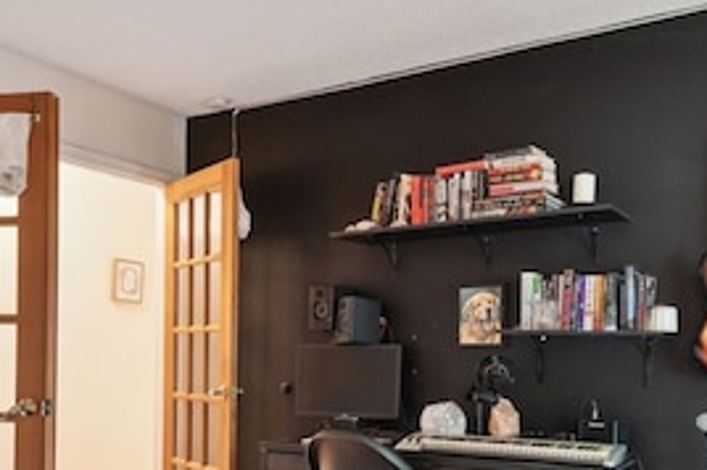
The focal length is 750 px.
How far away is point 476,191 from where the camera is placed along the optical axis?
3009 millimetres

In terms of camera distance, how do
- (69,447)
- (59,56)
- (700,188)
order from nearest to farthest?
1. (700,188)
2. (59,56)
3. (69,447)

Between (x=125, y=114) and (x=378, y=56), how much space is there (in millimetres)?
1350

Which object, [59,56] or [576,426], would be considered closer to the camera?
[576,426]

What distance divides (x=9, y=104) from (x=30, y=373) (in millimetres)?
961

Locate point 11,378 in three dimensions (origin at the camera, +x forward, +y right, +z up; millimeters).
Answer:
(2722, -1234, -534)

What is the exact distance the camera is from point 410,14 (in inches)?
117

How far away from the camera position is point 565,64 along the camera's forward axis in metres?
3.12

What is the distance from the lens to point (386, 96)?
358cm

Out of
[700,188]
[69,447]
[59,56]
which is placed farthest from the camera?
[69,447]

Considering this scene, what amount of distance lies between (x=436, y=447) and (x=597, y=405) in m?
0.65

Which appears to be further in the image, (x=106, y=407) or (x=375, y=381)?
(x=106, y=407)

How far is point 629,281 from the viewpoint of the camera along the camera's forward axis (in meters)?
2.66

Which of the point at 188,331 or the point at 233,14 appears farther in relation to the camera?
the point at 188,331

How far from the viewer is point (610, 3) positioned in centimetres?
283

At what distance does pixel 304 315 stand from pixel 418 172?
879 mm

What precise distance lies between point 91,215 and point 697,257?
12.5 ft

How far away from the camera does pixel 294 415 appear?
3.58 metres

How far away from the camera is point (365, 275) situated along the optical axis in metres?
3.51

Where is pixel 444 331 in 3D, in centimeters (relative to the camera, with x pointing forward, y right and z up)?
(323, 40, -43)

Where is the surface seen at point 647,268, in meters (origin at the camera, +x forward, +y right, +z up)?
(2.80, 1.11, -0.14)

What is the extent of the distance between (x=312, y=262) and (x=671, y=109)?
1.72 m

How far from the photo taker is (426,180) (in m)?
3.17
